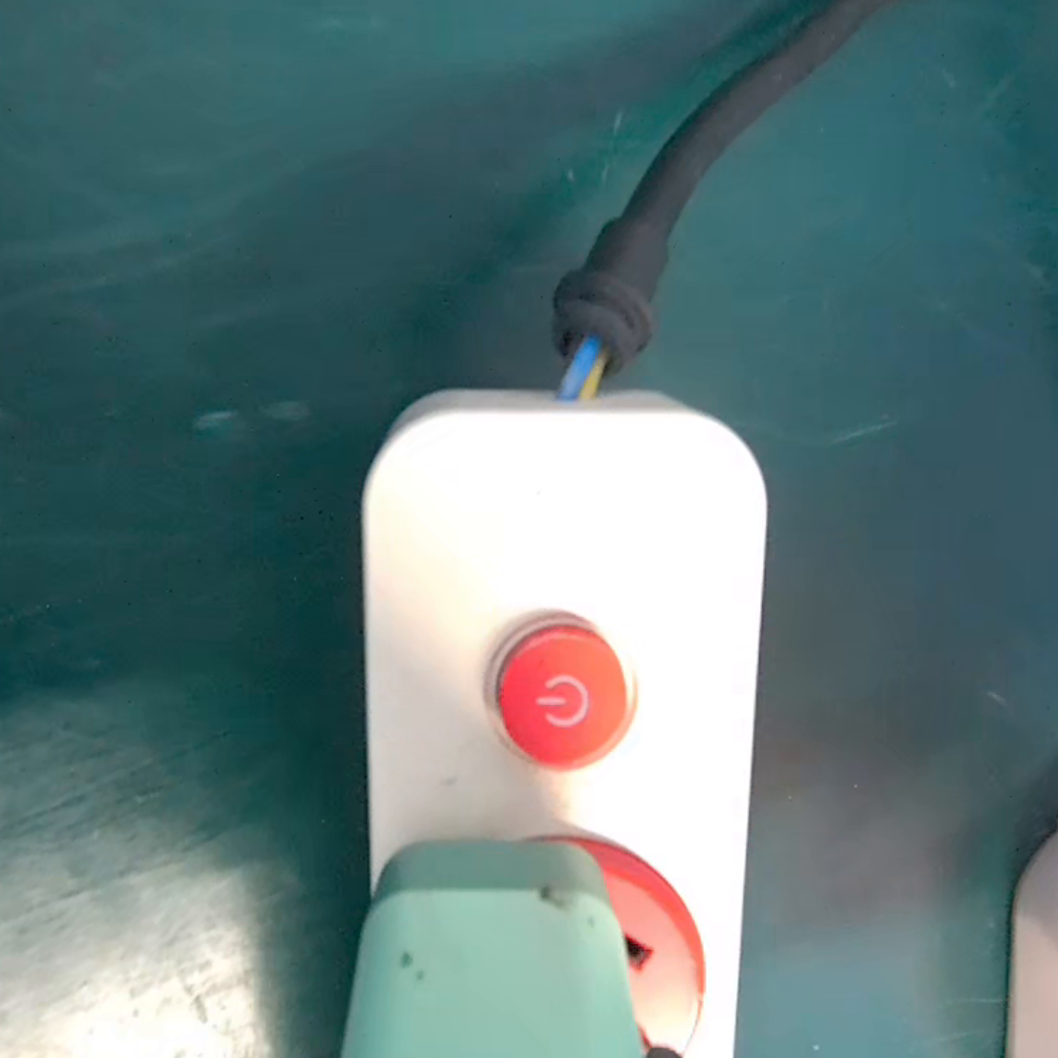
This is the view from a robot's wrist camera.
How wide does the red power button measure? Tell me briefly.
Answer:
roughly 0.014 m
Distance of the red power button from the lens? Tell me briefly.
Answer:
About 0.103 m.
